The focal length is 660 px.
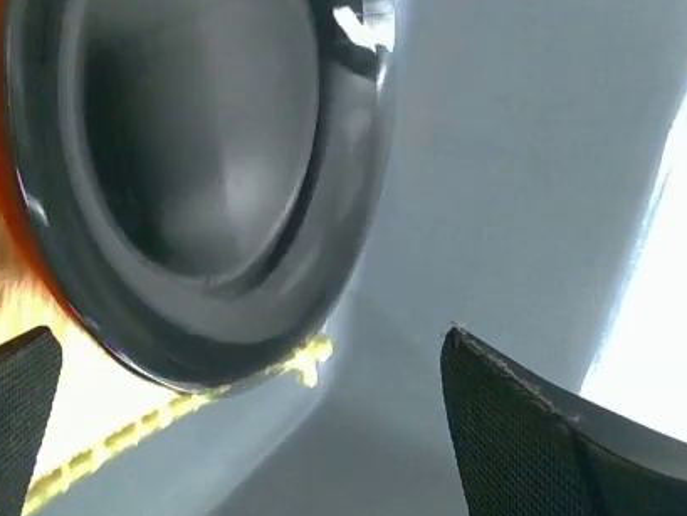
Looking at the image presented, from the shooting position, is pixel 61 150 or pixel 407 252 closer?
pixel 61 150

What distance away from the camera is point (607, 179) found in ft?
1.014

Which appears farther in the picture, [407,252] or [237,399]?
[407,252]

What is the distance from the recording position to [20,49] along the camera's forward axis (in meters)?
0.108

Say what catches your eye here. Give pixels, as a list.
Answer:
- black dish (207,136)

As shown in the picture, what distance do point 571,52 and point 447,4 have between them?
2.29 inches

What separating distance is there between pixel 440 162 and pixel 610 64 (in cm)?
8.3

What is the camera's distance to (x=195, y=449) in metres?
0.278

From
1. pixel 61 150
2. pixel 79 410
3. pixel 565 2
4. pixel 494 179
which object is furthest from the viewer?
pixel 494 179

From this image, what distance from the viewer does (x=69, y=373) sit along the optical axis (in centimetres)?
17.0

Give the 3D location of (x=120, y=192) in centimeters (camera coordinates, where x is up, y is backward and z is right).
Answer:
(1.5, -14.9, -5.2)

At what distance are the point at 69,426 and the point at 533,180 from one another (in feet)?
0.761

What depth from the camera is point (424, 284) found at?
35.2 centimetres

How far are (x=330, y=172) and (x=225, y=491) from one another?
171 millimetres

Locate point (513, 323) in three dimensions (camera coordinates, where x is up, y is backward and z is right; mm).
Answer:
(-33, -342, 84)

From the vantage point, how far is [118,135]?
14.5 cm

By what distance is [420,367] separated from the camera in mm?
371

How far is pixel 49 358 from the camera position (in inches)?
5.33
